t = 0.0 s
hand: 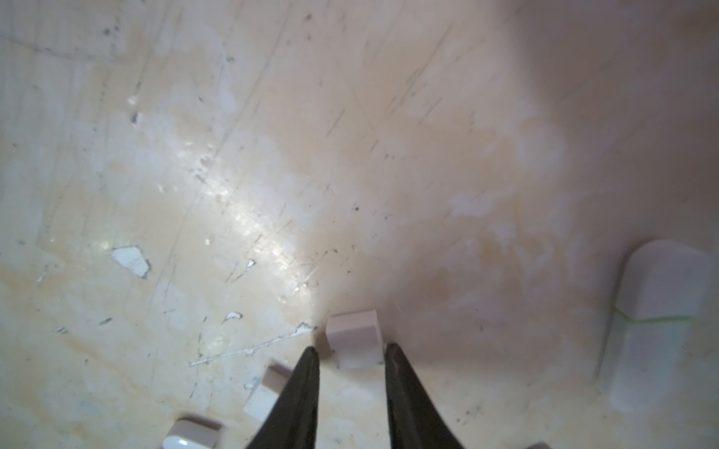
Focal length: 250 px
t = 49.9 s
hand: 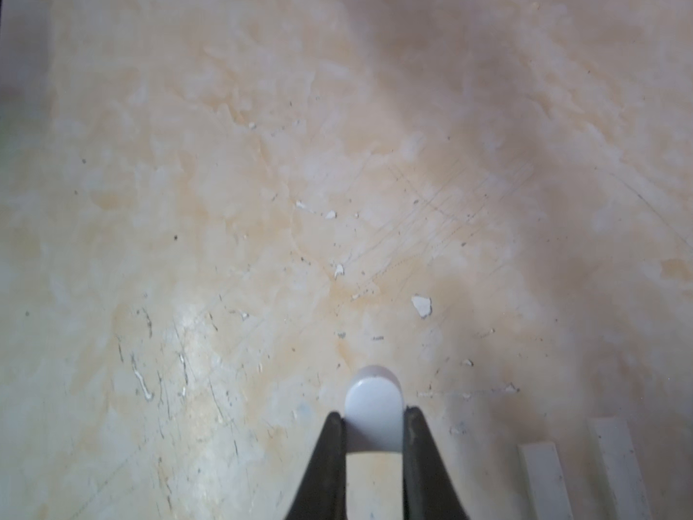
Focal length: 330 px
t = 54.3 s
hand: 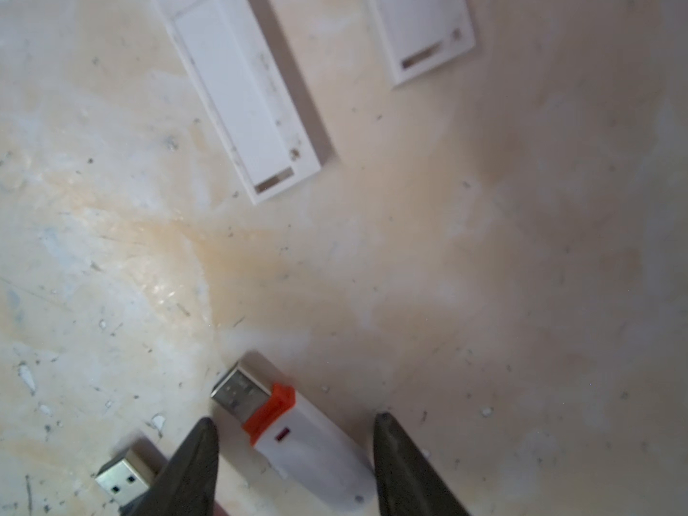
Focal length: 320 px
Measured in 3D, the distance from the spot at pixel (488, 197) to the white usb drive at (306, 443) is 8 centimetres.
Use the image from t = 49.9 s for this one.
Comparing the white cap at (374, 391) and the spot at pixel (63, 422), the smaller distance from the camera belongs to the white cap at (374, 391).
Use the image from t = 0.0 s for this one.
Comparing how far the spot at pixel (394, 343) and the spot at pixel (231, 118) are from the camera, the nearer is the spot at pixel (231, 118).
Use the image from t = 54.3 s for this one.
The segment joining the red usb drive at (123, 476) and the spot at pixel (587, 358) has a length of 14 centimetres.
